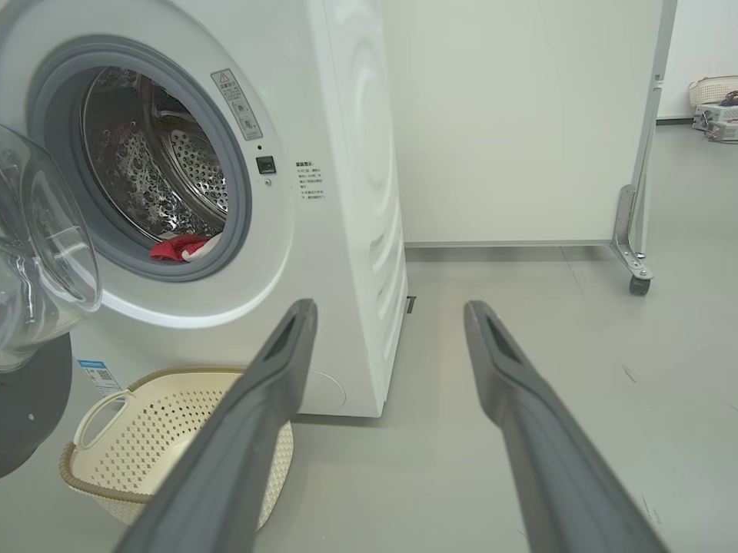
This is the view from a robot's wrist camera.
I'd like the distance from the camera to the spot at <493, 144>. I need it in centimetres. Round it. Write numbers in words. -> Ninety-six centimetres.
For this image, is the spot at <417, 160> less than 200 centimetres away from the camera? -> Yes.
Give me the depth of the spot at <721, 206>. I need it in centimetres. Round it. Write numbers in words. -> One hundred twenty-three centimetres.
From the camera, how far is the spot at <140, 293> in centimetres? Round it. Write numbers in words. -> Sixty-one centimetres.
